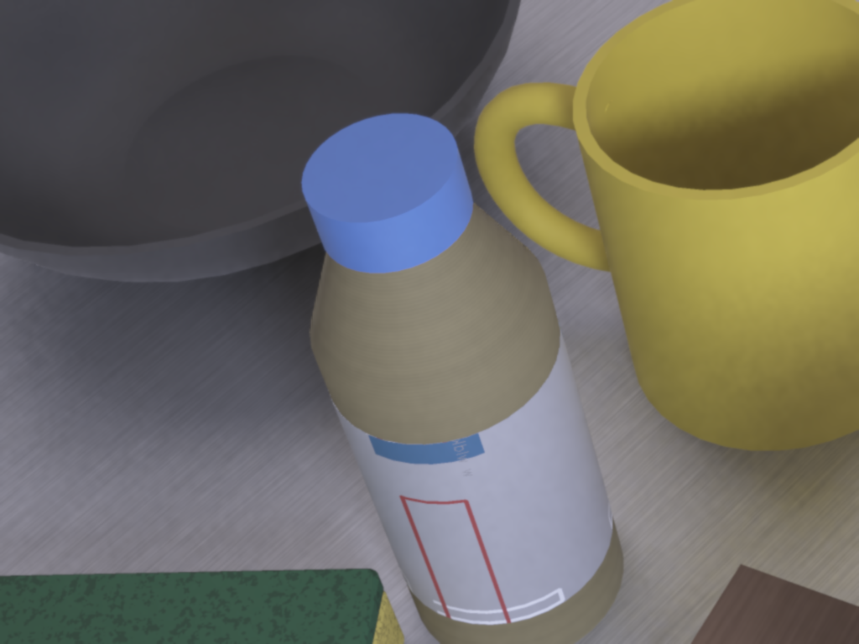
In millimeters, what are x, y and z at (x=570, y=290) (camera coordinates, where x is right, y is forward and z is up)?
(36, 532, 8)

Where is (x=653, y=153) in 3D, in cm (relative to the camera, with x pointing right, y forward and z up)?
(5.3, 49.4, 4.0)

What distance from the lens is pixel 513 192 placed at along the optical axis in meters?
0.505

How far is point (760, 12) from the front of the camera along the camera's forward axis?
1.554 feet

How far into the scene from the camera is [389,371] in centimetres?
39.3

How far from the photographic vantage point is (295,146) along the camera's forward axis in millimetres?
593

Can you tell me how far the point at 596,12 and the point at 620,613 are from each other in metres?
0.219

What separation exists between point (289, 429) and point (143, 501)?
41 millimetres

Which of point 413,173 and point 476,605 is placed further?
point 476,605

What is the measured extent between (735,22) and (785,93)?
24 mm

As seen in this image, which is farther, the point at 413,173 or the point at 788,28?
the point at 788,28

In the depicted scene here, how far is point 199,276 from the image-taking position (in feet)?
1.747

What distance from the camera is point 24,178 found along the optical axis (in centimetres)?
59.5

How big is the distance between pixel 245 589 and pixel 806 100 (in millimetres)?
174

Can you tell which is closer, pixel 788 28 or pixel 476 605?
pixel 476 605

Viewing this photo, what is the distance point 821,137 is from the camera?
19.48 inches

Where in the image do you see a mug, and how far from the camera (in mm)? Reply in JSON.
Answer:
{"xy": [715, 262], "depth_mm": 438}

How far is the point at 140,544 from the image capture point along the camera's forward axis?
1.660 ft
